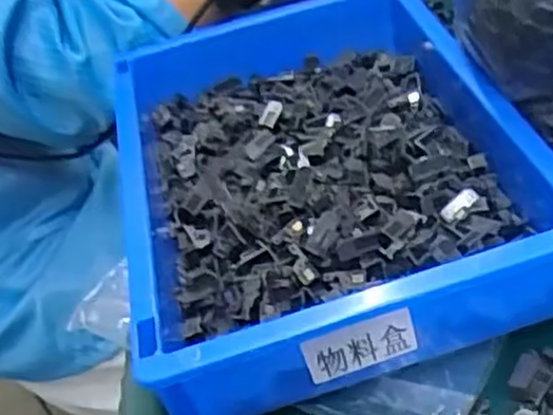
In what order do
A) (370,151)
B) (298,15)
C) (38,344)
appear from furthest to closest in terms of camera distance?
(38,344) → (298,15) → (370,151)

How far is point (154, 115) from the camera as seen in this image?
535 millimetres

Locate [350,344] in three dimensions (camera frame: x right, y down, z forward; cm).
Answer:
(3.4, 6.1, 32.4)

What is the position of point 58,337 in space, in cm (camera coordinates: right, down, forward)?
(-21.0, 13.0, 74.6)

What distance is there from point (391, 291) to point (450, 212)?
0.291 ft

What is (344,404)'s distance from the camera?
346mm

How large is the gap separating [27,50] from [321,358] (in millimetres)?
374

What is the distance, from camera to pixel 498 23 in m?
0.36

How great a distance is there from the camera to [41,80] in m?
0.59

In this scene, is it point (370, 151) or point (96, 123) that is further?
point (96, 123)

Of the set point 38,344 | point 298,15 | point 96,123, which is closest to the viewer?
point 298,15

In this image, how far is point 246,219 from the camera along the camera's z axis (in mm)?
414

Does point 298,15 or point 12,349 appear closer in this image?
point 298,15

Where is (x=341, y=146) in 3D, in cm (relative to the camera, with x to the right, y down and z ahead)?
(4.0, -3.5, 44.6)

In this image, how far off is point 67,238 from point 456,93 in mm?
449

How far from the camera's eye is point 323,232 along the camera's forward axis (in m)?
0.37

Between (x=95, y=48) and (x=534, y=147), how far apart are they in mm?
370

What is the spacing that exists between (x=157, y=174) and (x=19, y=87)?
0.18 m

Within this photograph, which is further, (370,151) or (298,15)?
(298,15)

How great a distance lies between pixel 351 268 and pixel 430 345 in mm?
53

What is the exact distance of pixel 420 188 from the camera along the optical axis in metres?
0.40

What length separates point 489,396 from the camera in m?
0.32

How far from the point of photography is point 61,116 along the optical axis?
609 millimetres
